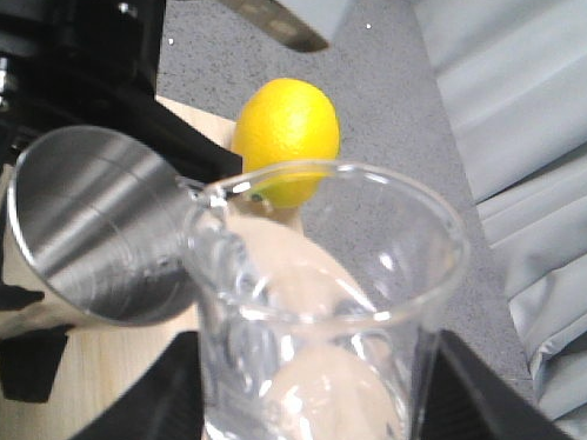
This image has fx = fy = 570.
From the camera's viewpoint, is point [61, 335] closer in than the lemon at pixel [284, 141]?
yes
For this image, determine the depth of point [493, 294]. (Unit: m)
0.606 m
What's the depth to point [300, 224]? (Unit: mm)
126 mm
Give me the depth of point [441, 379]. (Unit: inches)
4.0 in
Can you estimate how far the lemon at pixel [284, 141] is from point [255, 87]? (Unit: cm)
14.4 cm
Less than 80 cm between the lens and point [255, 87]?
yes
